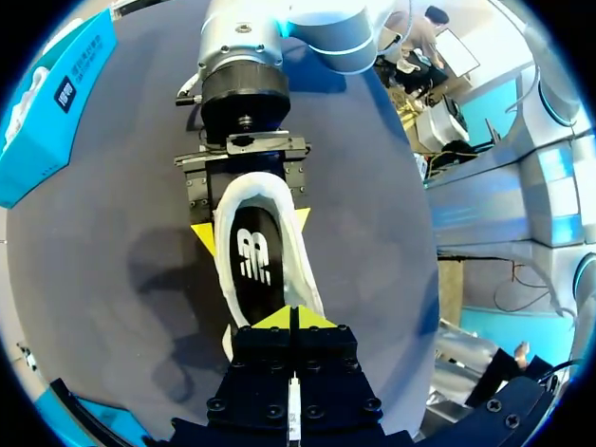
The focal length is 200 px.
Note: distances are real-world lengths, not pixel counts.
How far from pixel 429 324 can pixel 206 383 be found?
426 mm

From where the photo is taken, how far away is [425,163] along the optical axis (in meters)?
0.929

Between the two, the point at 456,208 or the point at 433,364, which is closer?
the point at 433,364

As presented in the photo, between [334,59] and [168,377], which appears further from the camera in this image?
[334,59]

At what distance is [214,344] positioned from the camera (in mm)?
197

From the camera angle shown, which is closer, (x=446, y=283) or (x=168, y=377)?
(x=168, y=377)

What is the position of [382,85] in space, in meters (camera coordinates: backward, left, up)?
(-0.369, -0.205, 0.334)

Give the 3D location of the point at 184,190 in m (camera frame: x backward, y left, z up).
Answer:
(-0.211, 0.136, 0.041)

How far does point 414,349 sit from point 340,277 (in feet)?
0.858

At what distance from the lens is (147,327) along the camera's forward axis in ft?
0.559

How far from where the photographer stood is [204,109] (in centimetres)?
10.9

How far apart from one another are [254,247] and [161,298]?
0.443 feet

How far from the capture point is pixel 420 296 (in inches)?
12.40

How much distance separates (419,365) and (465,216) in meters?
0.459

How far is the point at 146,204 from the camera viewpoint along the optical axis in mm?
192

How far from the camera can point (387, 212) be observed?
30.6 cm

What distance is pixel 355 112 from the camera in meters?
0.317
